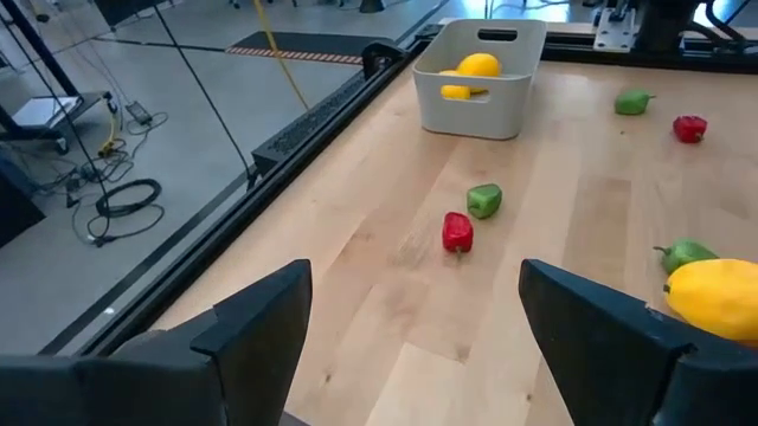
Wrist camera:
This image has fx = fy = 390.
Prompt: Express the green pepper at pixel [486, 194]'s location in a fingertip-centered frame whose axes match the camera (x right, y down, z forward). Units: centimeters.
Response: (9.0, -4.1, 26.0)

